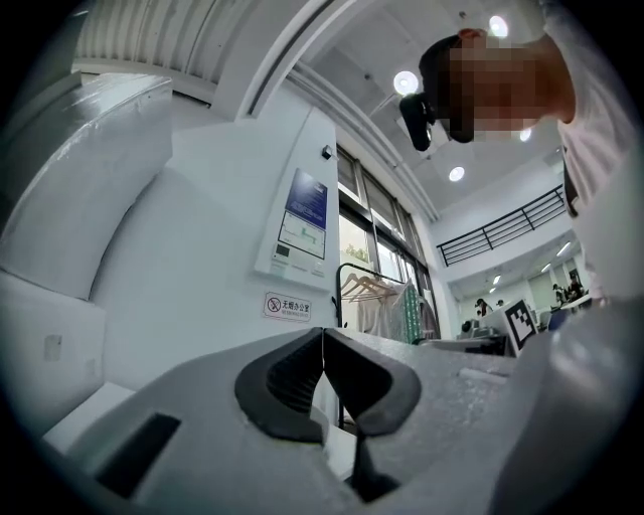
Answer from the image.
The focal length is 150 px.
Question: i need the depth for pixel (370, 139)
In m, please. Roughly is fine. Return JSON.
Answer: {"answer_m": 2.95}

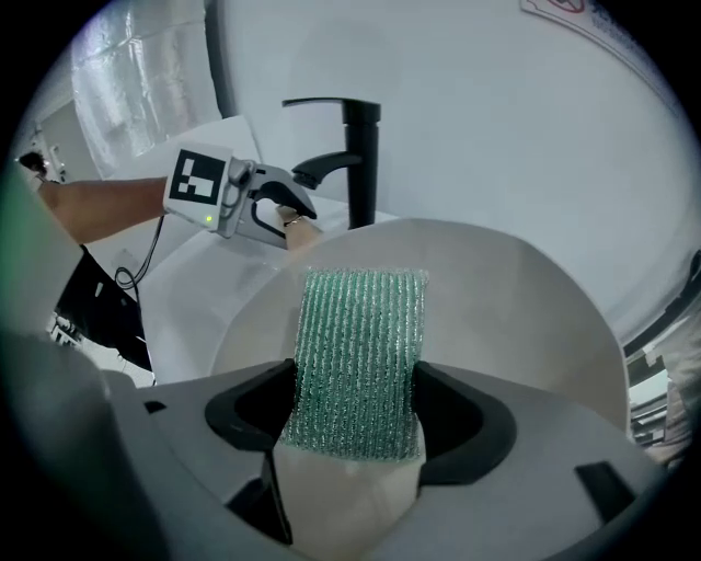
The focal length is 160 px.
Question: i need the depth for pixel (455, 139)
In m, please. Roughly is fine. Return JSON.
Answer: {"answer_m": 0.17}

